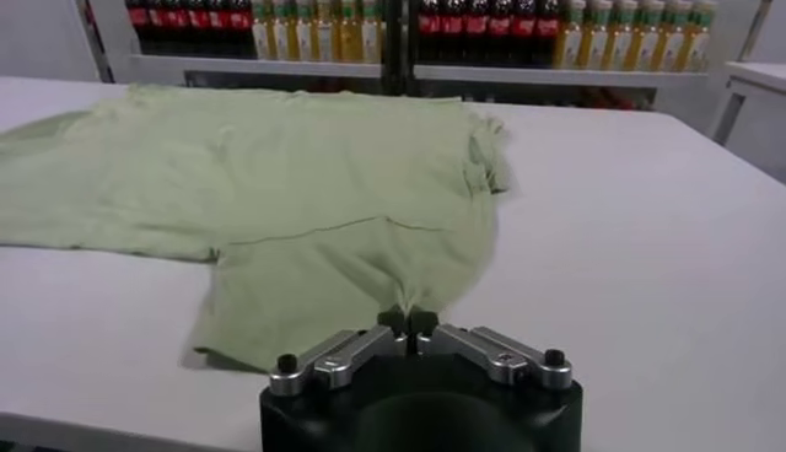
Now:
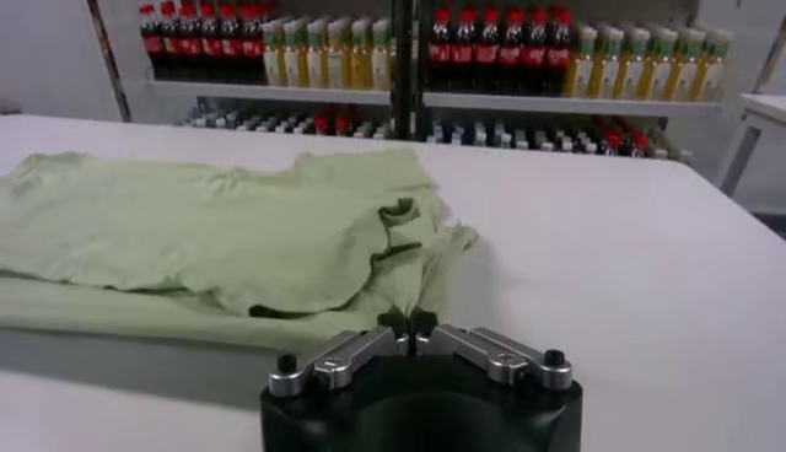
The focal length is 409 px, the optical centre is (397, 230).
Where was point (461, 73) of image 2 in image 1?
[451, 44]
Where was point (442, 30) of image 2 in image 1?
[432, 0]
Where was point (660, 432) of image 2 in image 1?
[638, 325]
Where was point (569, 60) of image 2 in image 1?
[558, 31]
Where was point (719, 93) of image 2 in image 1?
[704, 64]
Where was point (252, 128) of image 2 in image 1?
hidden
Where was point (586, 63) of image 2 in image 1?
[575, 33]
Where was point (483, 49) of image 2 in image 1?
[473, 20]
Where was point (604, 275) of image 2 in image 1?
[590, 206]
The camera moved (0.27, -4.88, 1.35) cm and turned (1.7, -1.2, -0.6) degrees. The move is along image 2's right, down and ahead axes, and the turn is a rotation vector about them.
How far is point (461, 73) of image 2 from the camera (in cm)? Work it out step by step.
Match in image 1: (451, 44)
Lens distortion: small
Corrected for the turn = (451, 44) rotated by (-1.7, 1.2, 0.6) degrees = (461, 59)
Disparity in y = 59 − 73 = -14 px
Pixels from centre = 59 − 230 = -171 px
Depth = (focal length × move down − pixels from centre × move ahead) / disparity = (409 × (-4.88) − (-171) × 1.35) / (-14) = (-1995.92 − (-230.85)) / (-14) = -1765.07 / (-14) = 126.1 cm
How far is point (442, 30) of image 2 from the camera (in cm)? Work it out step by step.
Match in image 1: (432, 0)
Lens distortion: small
Corrected for the turn = (432, 0) rotated by (-1.7, 1.2, 0.6) degrees = (442, 16)
Disparity in y = 16 − 30 = -14 px
Pixels from centre = 16 − 230 = -214 px
Depth = (focal length × move down − pixels from centre × move ahead) / disparity = (409 × (-4.88) − (-214) × 1.35) / (-14) = (-1995.92 − (-288.9)) / (-14) = -1707.02 / (-14) = 121.9 cm
